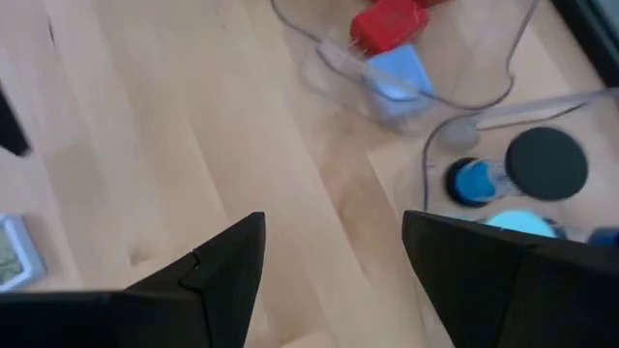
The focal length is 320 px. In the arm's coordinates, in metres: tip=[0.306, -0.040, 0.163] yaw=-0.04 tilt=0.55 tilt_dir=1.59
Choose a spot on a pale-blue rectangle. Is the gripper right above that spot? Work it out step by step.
Pale-blue rectangle: at (397, 71)
Going straight down, the gripper lands at: (326, 231)
Offset right in the image ≈ 0.062 m
Offset up in the image ≈ 0.138 m
Image right, in the arm's axes = (cos(yaw), sin(yaw)) = (cos(-0.04), sin(-0.04)) = (0.999, -0.040)
Image up, in the arm's axes = (-sin(yaw), cos(yaw)) = (0.040, 0.999)
Move = offset right * image right + offset up * image up = 0.062 * (0.999, -0.040) + 0.138 * (0.040, 0.999) = (0.067, 0.135) m
New position = tip + move = (0.306, -0.040) + (0.067, 0.135) = (0.373, 0.095) m
Distance to move = sqrt(0.067^2 + 0.135^2) = 0.151 m
Lined up (within 0.02 m)? 0.151 >= 0.02, so no
